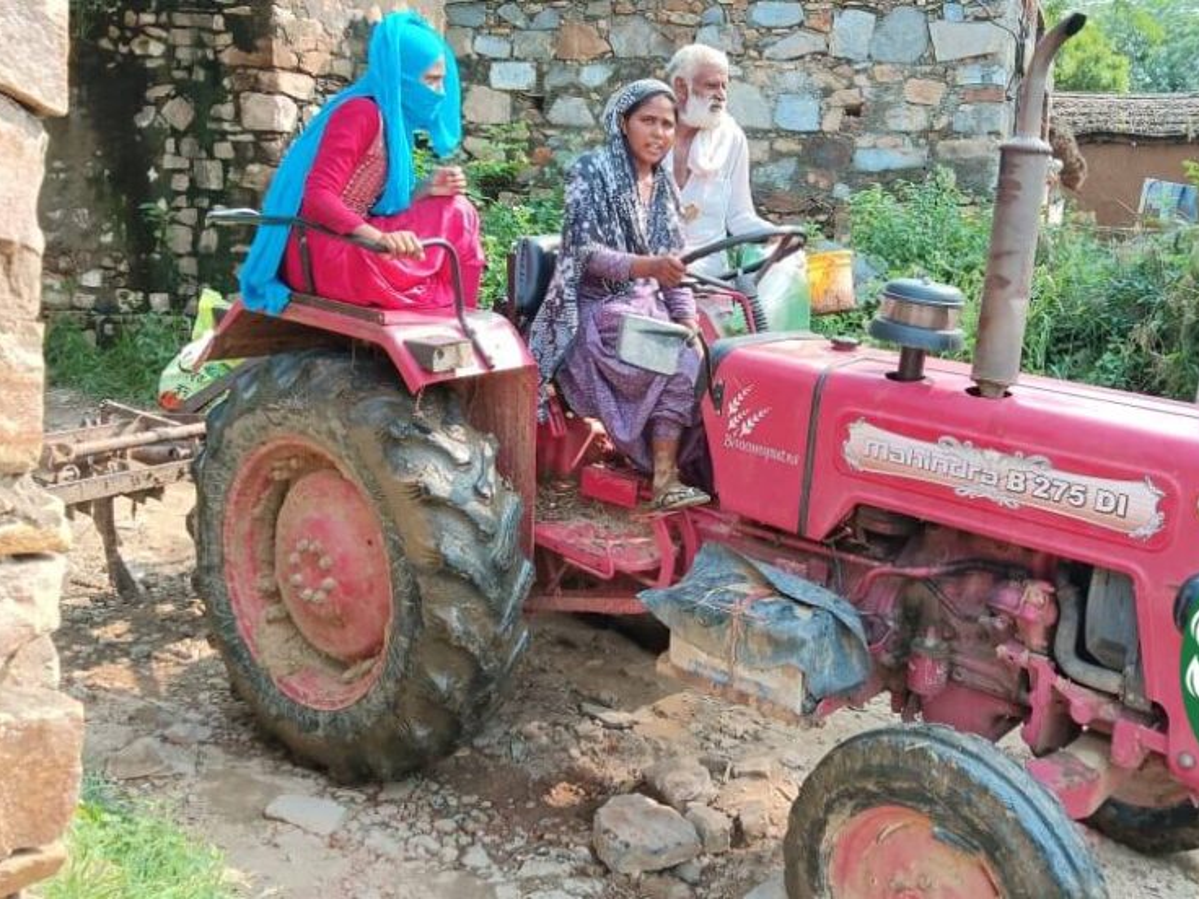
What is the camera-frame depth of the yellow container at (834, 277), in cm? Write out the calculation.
Opposite edges: (831, 249), (831, 314)
Physical span across the line of sight ≈ 25.6 cm
Apparent span = 314 − 249 = 65 px
Focal length ≈ 1230 px
Depth = focal length × physical span ÷ apparent span = 1230 × 25.6 ÷ 65 = 484.4 cm
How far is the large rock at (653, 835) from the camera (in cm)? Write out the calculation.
Opposite edges: (591, 837), (700, 837)
Physical span across the line of sight ≈ 27.1 cm
Apparent span = 700 − 591 = 109 px
Depth = focal length × physical span ÷ apparent span = 1230 × 27.1 ÷ 109 = 305.8 cm
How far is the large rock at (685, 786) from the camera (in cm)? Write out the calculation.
Opposite edges: (644, 783), (715, 784)
Physical span across the line of sight ≈ 19.4 cm
Apparent span = √((715 − 644)² + (784 − 783)²) = 71 px
Depth = focal length × physical span ÷ apparent span = 1230 × 19.4 ÷ 71 = 336.1 cm
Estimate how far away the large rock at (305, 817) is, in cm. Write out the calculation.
Opposite edges: (267, 803), (345, 823)
Physical span across the line of sight ≈ 21.0 cm
Apparent span = √((345 − 267)² + (823 − 803)²) = 81 px
Depth = focal length × physical span ÷ apparent span = 1230 × 21.0 ÷ 81 = 318.9 cm
